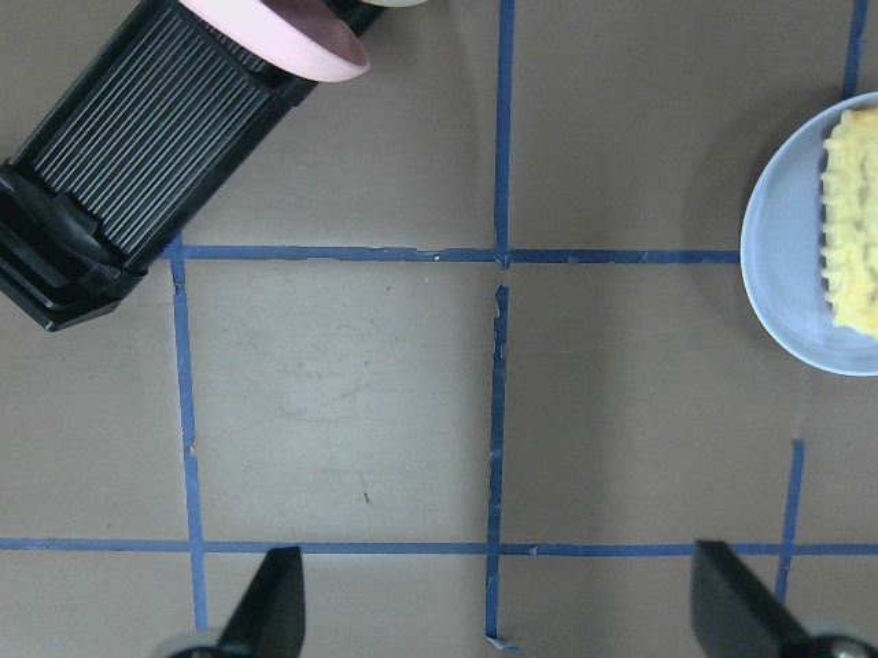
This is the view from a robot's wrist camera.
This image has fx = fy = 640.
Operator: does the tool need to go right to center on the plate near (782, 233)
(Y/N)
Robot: Y
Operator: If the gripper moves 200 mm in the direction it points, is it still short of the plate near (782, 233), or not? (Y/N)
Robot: Y
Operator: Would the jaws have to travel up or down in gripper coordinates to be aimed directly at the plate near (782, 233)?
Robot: up
